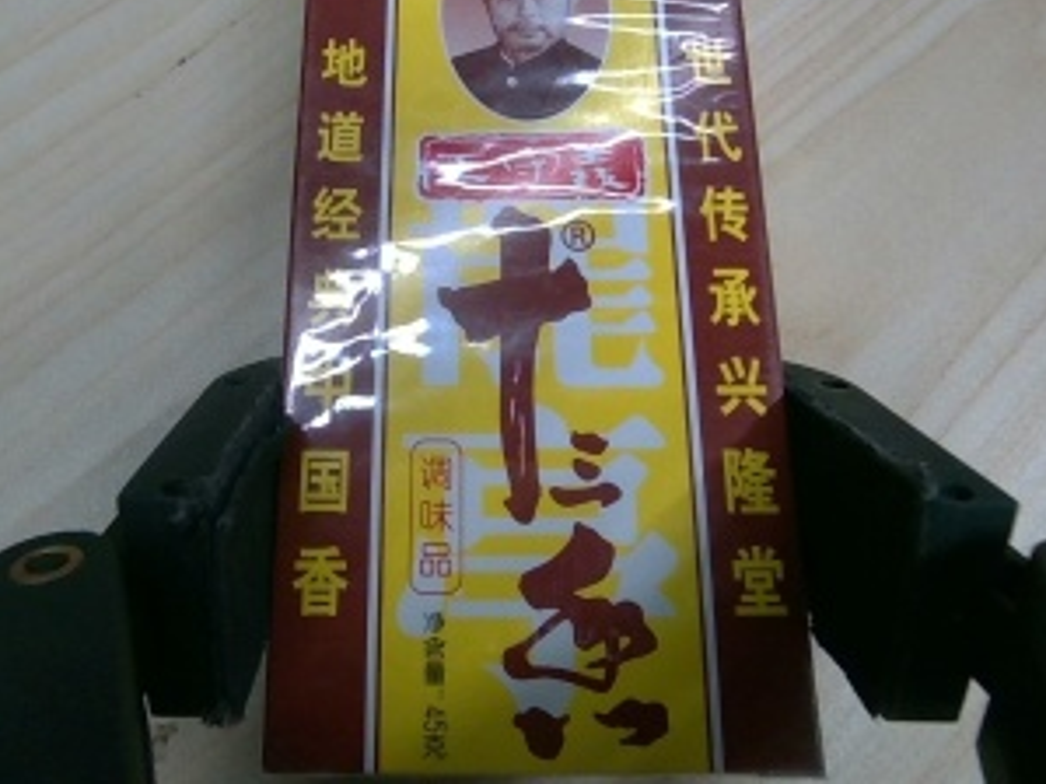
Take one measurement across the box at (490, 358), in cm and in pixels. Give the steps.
True size ≈ 5.2 cm
Endpoints: (288, 358), (778, 358)
Apparent size = 778 - 288 = 490 px
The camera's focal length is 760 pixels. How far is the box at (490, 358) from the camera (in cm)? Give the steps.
Depth = focal length × true size / apparent size = 760 × 5.2 / 490 = 8.1 cm
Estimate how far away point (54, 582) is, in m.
0.059
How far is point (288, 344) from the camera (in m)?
0.080
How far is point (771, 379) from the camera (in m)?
0.080
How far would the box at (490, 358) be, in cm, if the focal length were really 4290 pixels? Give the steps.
Depth = focal length × true size / apparent size = 4290 × 5.2 / 490 = 45.5 cm
